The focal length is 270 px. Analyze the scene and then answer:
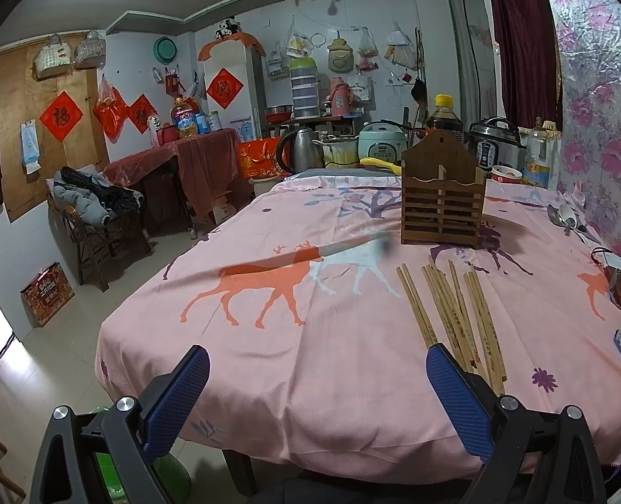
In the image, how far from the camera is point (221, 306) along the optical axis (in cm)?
34.3

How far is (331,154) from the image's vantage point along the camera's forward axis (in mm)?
1122

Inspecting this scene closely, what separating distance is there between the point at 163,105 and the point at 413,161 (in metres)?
3.013

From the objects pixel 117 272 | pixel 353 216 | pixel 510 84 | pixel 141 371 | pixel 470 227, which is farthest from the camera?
pixel 117 272

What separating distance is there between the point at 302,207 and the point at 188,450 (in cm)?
83.4

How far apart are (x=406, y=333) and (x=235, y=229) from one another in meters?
0.436

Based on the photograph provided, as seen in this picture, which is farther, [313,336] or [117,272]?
[117,272]

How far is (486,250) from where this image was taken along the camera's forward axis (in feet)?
1.298

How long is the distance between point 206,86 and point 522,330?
302.3cm

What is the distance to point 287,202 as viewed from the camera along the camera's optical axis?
71.1 cm

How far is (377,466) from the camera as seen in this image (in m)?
0.168

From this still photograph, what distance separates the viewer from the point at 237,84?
7.175 feet

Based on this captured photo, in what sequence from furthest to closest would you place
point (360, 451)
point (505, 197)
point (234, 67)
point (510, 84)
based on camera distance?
point (234, 67)
point (510, 84)
point (505, 197)
point (360, 451)

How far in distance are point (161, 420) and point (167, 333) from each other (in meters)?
0.280

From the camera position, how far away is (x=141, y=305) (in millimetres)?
358

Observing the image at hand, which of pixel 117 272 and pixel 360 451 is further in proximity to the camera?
pixel 117 272

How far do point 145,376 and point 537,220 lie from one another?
840 millimetres

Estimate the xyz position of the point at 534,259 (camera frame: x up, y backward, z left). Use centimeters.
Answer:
(-0.4, -35.0, -39.1)

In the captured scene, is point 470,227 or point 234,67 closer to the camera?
point 470,227

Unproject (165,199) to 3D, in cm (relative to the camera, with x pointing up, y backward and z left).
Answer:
(53.5, -233.8, 142.6)

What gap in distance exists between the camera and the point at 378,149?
1015 mm

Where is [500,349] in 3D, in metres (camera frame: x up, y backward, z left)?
(-0.101, -0.221, -0.204)

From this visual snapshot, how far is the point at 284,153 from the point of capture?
1219mm
